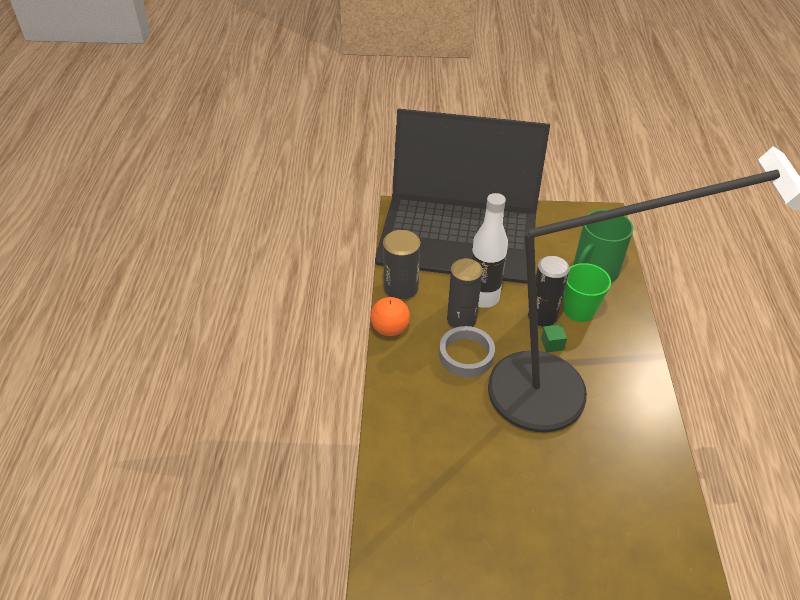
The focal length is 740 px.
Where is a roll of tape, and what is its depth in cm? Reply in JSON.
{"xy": [470, 335], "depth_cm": 130.0}
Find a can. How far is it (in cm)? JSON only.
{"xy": [550, 288], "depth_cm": 125.2}
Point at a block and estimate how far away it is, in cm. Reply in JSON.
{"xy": [553, 338], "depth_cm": 126.9}
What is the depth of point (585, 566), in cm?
102.5
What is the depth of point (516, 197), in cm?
152.1
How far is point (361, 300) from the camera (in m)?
2.21
